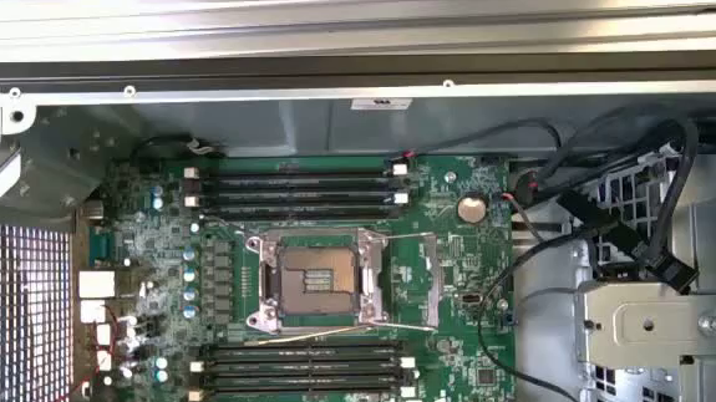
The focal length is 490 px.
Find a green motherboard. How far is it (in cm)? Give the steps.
Pixel: (406, 367)
Edge pixels: (134, 340), (474, 317)
Span in the image = sqrt((474 - 134)**2 + (340 - 317)**2) = 341 px
Real span ~ 25.1 cm
Distance = focal length * real span / span in the image = 490 * 25.1 / 341 = 36.1 cm
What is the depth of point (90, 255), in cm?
35.0
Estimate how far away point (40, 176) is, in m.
0.25
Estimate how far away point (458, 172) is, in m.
0.36
